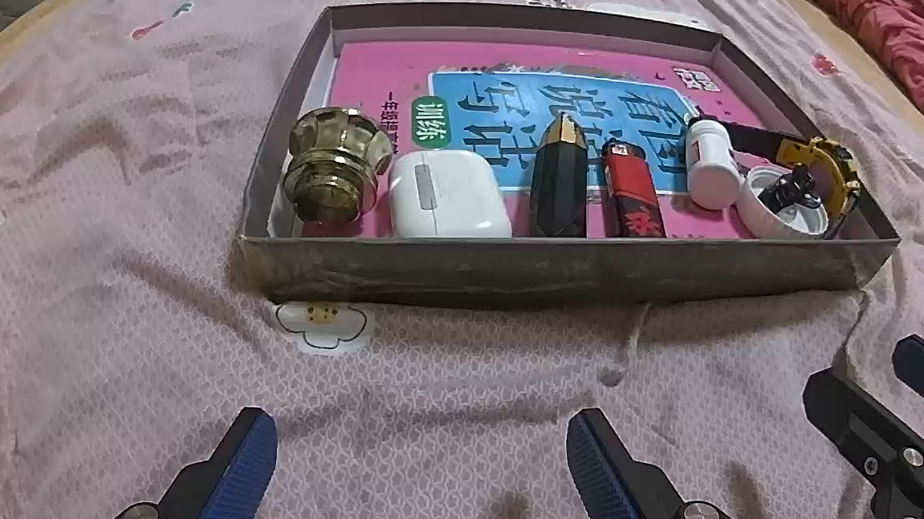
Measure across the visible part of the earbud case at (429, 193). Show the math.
Actual size ≈ 4.2 cm
Edge pixels: (388, 194), (500, 193)
Size in pixels = √((500 − 388)² + (194 − 193)²) = 112 px
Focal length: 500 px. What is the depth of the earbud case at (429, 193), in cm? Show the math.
Distance from the camera = focal length × actual size ÷ size in pixels = 500 × 4.2 ÷ 112 = 18.8 cm
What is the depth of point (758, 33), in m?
0.381
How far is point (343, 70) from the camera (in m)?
0.284
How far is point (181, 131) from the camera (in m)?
0.246
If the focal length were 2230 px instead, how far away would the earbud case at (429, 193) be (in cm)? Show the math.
Distance from the camera = focal length × actual size ÷ size in pixels = 2230 × 4.2 ÷ 112 = 83.6 cm
